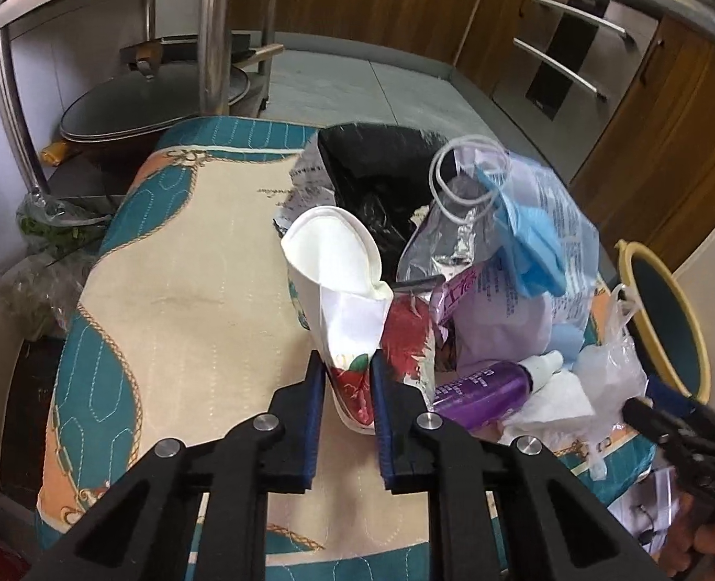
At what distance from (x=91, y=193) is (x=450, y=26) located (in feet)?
5.405

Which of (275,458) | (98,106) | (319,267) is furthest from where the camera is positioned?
(98,106)

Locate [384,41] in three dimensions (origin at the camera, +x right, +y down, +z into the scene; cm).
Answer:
(14.5, -120.6, 121.9)

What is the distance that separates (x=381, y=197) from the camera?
0.202m

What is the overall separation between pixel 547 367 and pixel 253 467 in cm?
17.7

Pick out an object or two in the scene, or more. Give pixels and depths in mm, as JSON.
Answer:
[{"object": "crumpled paper cup", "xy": [344, 295], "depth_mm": 96}, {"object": "purple spray bottle", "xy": [485, 386], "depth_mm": 157}, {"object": "quilted cushion", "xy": [181, 275], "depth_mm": 191}]

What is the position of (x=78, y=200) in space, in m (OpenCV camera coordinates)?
(-0.427, -0.136, 0.341)

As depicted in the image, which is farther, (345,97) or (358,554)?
(345,97)

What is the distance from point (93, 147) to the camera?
275 millimetres

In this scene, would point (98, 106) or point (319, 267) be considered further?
point (98, 106)

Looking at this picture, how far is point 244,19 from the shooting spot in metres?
1.036

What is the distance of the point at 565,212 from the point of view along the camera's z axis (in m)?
0.190

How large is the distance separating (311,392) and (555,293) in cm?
15.3

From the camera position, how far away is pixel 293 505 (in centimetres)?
13.0

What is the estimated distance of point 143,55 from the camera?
293 millimetres

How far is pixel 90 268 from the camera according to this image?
0.347 metres

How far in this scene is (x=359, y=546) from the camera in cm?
12.2

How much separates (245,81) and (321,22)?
1154mm
